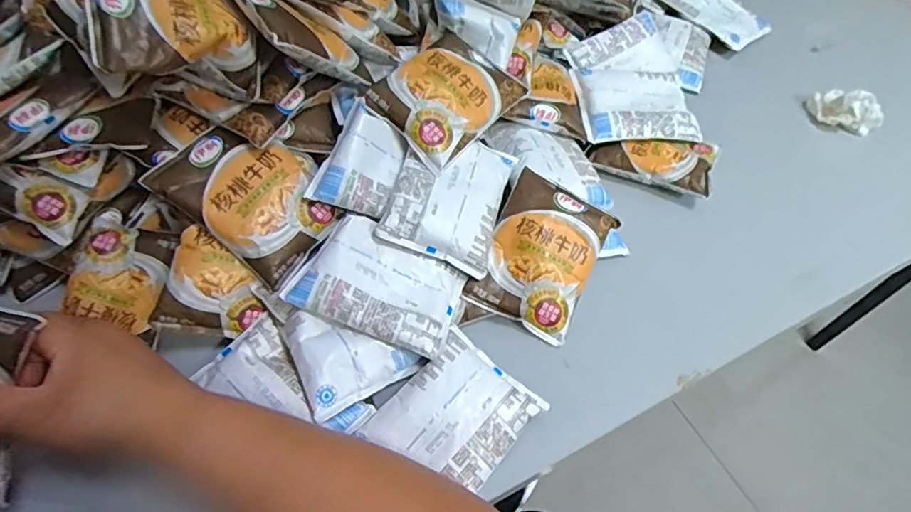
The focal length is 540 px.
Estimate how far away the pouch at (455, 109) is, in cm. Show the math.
Opposite edges: (415, 151), (504, 70)
True size ≈ 10.5 cm
Size in pixels = √((504 − 415)² + (151 − 70)²) = 120 px
Depth = focal length × true size / size in pixels = 540 × 10.5 / 120 = 47.2 cm
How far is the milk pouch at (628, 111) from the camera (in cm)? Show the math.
Opposite edges: (582, 121), (697, 118)
True size ≈ 12.1 cm
Size in pixels = √((697 − 582)² + (121 − 118)²) = 115 px
Depth = focal length × true size / size in pixels = 540 × 12.1 / 115 = 56.8 cm
